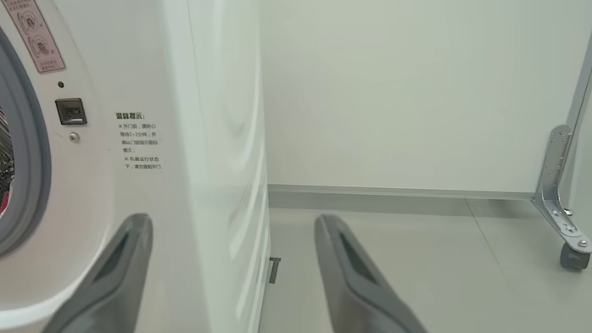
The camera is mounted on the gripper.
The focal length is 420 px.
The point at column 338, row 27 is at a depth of 86 cm.
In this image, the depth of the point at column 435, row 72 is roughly 89 cm.
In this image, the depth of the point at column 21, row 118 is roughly 30 cm.
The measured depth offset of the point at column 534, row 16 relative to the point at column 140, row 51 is 58 cm.
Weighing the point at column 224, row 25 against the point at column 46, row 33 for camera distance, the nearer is the point at column 46, row 33.
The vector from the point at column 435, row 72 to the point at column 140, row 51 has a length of 72 cm.
